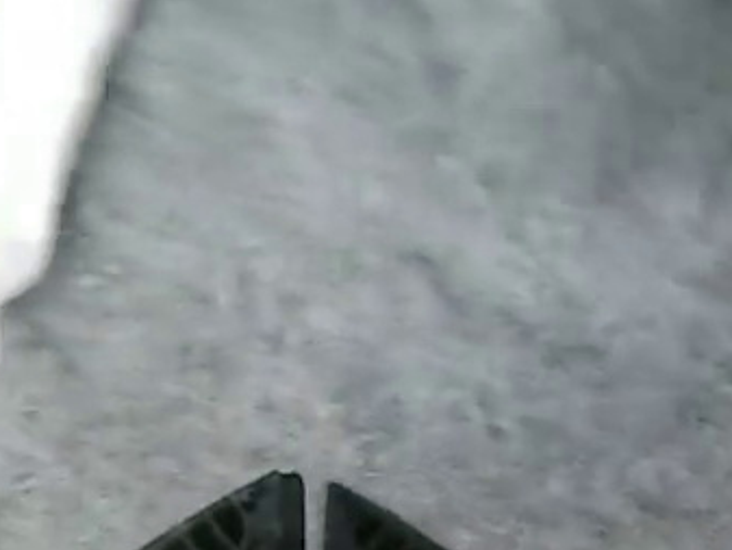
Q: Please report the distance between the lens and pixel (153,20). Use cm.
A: 16.2
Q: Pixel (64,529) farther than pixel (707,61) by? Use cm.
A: 5.4
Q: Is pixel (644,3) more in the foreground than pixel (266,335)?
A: Yes.
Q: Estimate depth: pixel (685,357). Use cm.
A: 18.3
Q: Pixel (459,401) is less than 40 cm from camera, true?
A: Yes.
